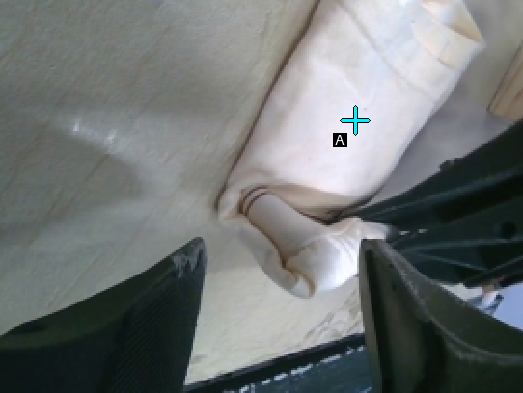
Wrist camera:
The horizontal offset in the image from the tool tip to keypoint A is 0.026 m right.
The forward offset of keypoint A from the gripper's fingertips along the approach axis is 0.067 m.
